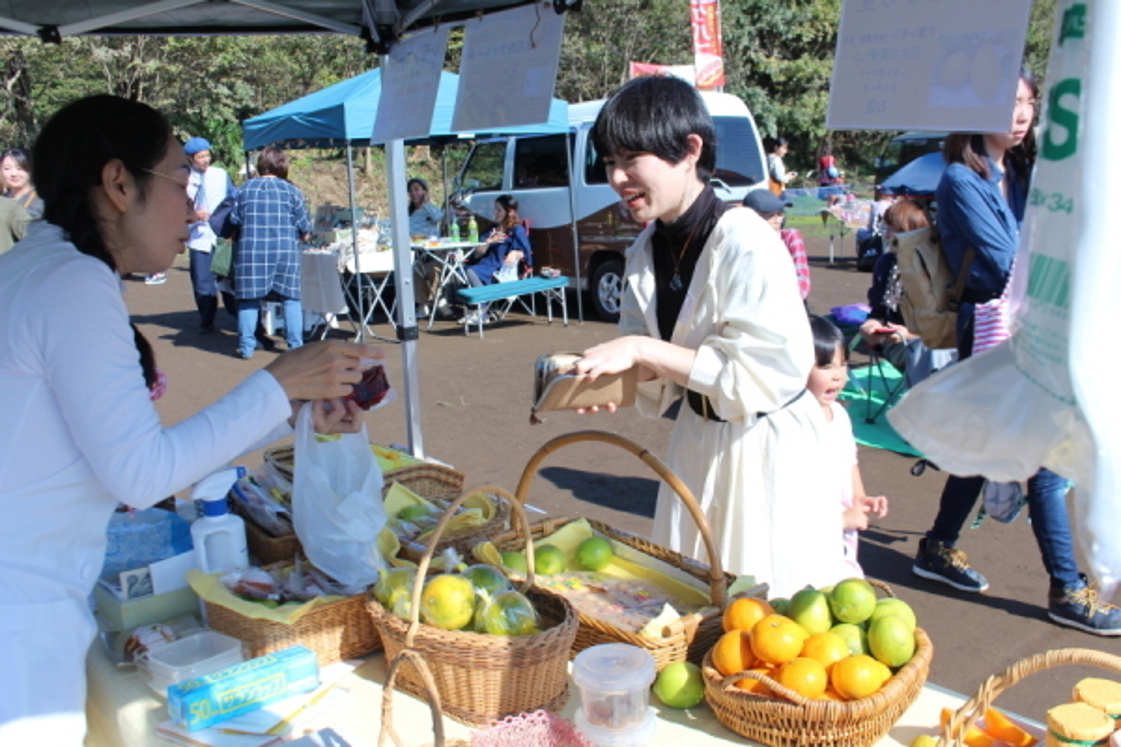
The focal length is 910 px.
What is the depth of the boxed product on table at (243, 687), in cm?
155.4
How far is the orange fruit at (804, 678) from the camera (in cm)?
146.0
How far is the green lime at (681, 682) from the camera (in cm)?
158.4
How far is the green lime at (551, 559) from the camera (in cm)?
197.5
